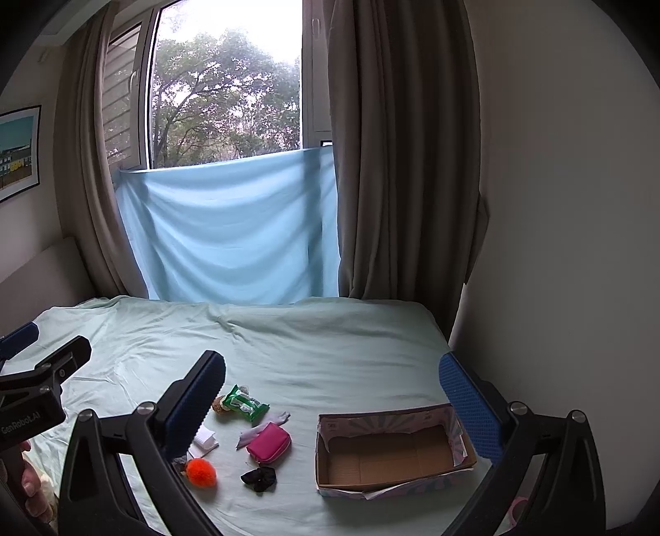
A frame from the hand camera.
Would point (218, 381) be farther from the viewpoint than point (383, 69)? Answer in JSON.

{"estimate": false}

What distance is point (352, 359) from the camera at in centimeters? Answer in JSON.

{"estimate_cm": 67}

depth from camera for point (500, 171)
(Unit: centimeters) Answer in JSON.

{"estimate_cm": 59}

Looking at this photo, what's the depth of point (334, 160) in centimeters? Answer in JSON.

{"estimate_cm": 78}

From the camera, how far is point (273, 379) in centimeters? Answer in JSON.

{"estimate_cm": 62}

